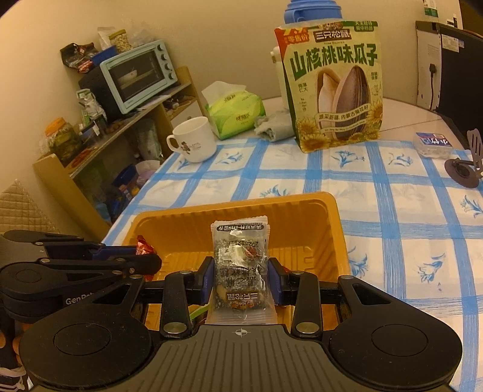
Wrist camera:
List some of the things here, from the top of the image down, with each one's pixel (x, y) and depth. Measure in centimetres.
- glass jar: [119, 39]; 76.8 cm
- sunflower seed bag: [332, 71]; 30.9 cm
- green tissue pack: [232, 110]; 51.9 cm
- gray cloth: [277, 126]; 45.9 cm
- white mug: [195, 137]; 45.5 cm
- glass jar: [63, 141]; 74.0 cm
- wooden shelf: [72, 172]; 64.5 cm
- orange plastic bin: [306, 234]; 27.1 cm

